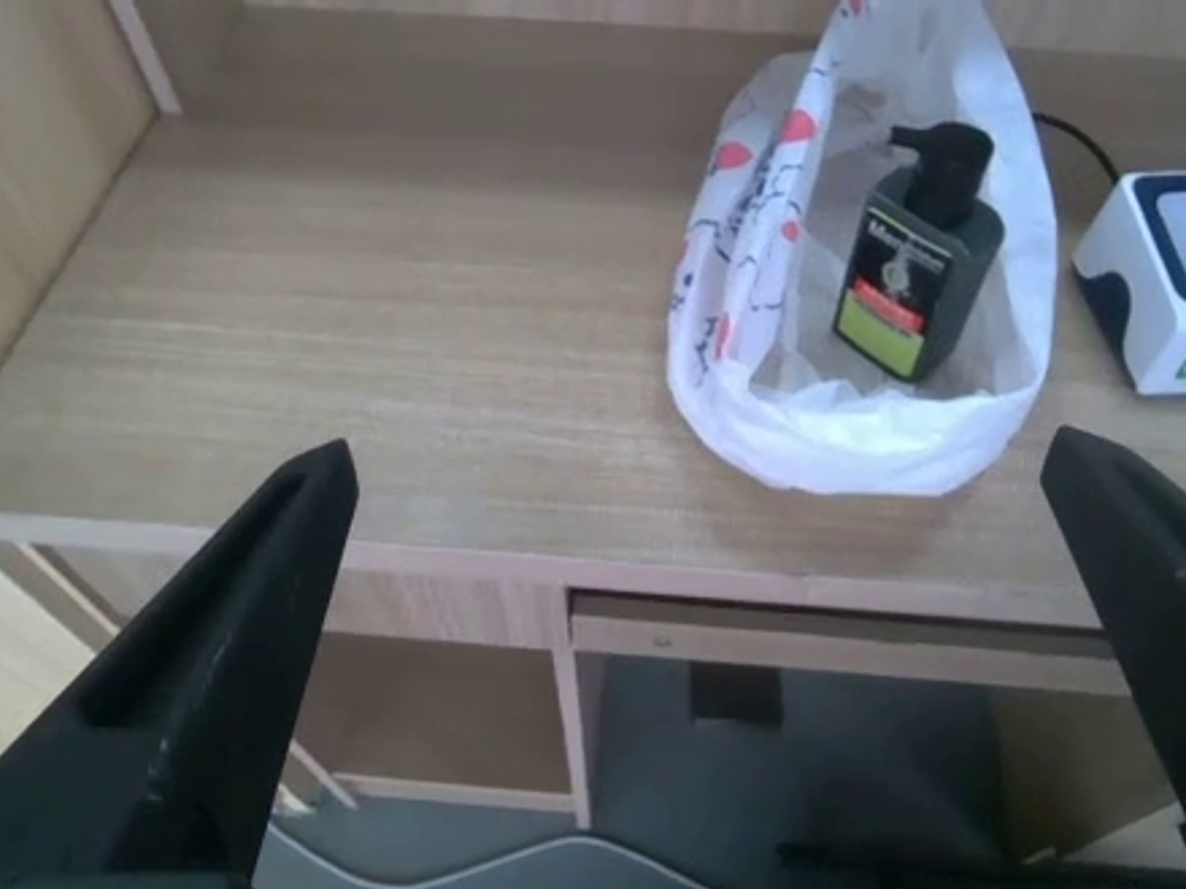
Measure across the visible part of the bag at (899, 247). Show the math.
Physical size ~ 17.3 cm
Opposite edges: (687, 247), (1054, 247)
Size in pixels = 1054 - 687 = 367 px
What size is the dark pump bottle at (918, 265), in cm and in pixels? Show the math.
Physical size ~ 12.6 cm
Opposite edges: (882, 366), (969, 124)
Size in pixels = sqrt((969 - 882)**2 + (366 - 124)**2) = 257 px
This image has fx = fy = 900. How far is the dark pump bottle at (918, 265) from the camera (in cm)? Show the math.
Depth = focal length * physical size / size in pixels = 900 * 12.6 / 257 = 44.1 cm
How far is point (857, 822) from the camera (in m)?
1.002
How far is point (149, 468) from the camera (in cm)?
43.3
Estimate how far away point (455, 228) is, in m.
0.533
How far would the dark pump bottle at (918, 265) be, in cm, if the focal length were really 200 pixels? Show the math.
Depth = focal length * physical size / size in pixels = 200 * 12.6 / 257 = 9.8 cm
